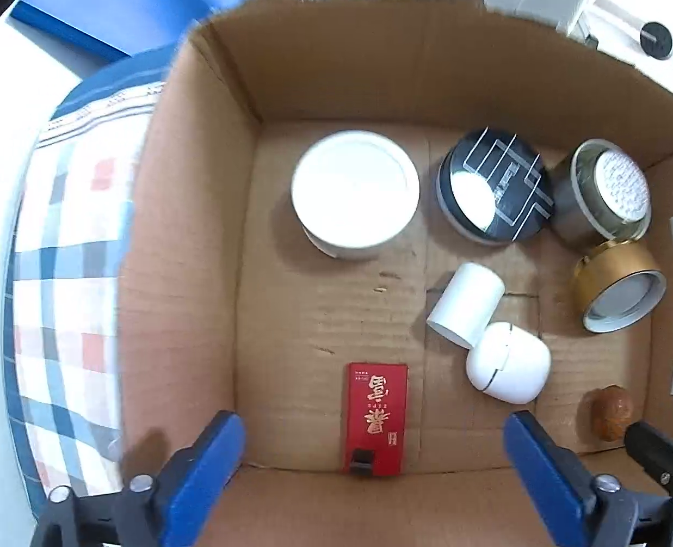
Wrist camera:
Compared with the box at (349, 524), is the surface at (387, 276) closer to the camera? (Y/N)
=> N
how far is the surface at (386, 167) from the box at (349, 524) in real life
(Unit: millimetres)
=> approx. 182 millimetres
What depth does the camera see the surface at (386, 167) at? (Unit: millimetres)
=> approx. 168 millimetres
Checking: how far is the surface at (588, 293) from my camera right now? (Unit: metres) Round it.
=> approx. 0.15 metres
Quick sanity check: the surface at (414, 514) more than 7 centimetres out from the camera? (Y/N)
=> Y
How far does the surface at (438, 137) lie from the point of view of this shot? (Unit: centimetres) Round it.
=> approx. 21 centimetres
